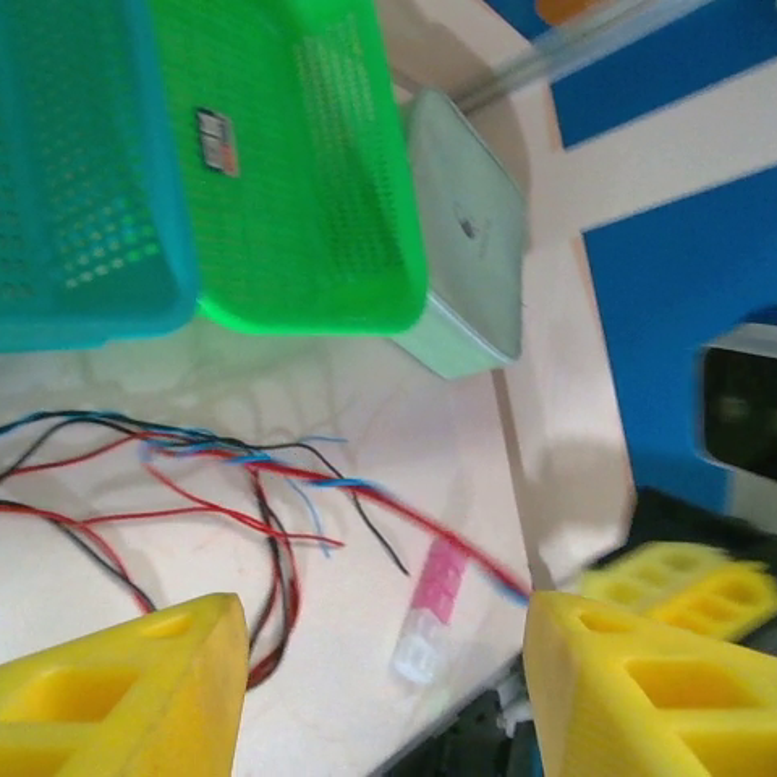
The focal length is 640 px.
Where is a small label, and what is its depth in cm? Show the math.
Pixel: (217, 136)
Opposite edges: (213, 111), (223, 174)
Apparent size = √((223 - 213)² + (174 - 111)²) = 64 px
Real size ≈ 5.4 cm
Distance = focal length × real size / apparent size = 640 × 5.4 / 64 = 54.0 cm
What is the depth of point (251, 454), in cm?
49.6
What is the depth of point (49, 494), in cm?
37.4
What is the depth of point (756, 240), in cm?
70.8
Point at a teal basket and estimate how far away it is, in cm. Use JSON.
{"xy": [23, 222], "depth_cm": 38.7}
